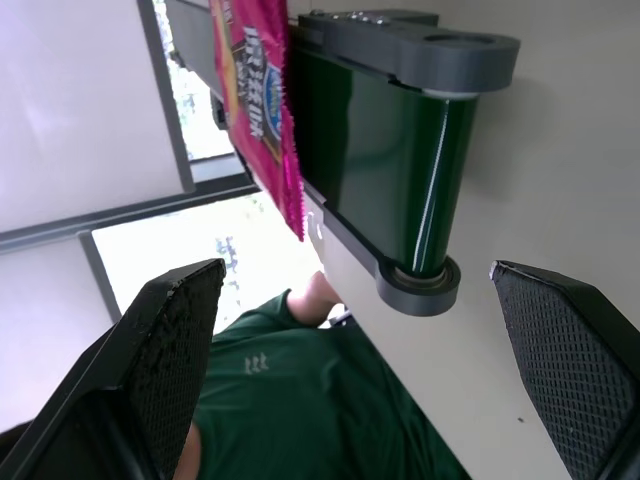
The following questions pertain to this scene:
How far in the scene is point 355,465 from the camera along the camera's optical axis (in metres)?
0.64

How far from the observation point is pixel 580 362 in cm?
6.8

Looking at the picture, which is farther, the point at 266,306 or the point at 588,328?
the point at 266,306

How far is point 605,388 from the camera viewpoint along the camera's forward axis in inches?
2.47

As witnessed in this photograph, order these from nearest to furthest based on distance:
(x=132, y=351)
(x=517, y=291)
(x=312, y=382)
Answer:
(x=132, y=351)
(x=517, y=291)
(x=312, y=382)

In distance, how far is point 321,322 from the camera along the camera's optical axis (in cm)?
85.1

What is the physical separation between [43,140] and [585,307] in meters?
1.04

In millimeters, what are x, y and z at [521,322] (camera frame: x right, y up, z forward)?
(46, -19, 90)

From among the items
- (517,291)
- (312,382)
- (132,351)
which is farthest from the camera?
(312,382)

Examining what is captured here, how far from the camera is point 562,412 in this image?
2.89 inches

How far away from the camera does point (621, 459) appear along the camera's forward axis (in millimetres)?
63

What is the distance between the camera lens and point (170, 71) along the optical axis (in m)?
0.92

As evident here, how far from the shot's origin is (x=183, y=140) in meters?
0.96

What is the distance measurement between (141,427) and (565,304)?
0.249ft

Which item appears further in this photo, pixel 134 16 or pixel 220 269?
pixel 134 16

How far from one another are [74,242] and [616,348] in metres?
1.11

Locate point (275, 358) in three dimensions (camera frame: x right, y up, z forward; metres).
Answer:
(-0.084, -0.222, 0.745)

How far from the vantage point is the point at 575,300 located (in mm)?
72

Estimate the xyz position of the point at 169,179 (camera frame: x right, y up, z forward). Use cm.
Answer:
(-38.5, 15.8, 100.6)

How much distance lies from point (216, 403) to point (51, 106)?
708 mm

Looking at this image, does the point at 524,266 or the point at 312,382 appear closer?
the point at 524,266

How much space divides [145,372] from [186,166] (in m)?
1.01

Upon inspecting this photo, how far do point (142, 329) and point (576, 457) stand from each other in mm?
79
